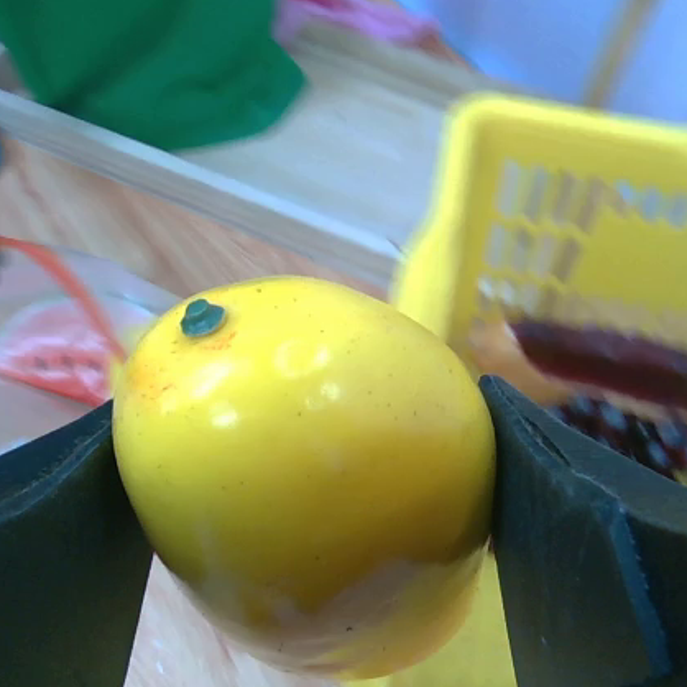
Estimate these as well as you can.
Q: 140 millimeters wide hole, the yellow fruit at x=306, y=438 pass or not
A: yes
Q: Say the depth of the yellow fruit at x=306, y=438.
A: 92 millimeters
